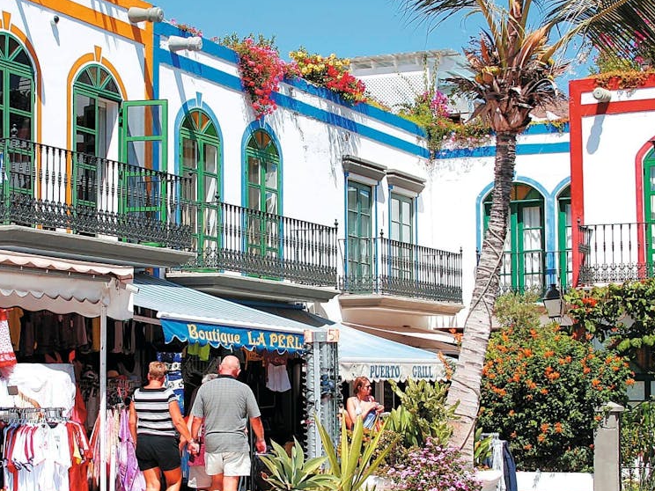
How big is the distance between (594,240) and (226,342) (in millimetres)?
12079

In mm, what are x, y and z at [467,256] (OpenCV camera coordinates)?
(3078, 244, 29068)

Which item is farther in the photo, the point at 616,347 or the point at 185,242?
the point at 616,347

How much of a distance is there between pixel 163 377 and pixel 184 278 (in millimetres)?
6666

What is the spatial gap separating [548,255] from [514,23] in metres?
15.2

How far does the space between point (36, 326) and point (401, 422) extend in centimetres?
535

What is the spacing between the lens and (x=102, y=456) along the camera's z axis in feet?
42.8

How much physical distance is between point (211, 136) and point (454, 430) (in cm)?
964

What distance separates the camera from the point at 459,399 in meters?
13.1

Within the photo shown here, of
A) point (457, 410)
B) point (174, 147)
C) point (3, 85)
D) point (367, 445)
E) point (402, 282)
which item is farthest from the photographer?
point (402, 282)

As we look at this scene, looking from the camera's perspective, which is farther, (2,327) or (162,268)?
(162,268)

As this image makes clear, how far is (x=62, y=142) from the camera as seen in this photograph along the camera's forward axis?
18.0 meters

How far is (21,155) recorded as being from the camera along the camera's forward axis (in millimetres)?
16689

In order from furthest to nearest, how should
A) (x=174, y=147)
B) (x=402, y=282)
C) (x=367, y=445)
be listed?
(x=402, y=282) → (x=174, y=147) → (x=367, y=445)

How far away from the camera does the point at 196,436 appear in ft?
42.4

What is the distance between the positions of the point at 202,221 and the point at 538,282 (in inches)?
424

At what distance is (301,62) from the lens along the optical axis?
24.5 m

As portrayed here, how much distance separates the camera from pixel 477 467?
1305 cm

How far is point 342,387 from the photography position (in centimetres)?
2323

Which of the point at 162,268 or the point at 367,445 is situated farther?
the point at 162,268

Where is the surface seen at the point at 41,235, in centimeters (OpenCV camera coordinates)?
(-348, -12, 1596)

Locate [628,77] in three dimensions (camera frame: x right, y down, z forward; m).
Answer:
(5.94, -3.31, 26.14)

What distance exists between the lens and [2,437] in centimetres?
1176
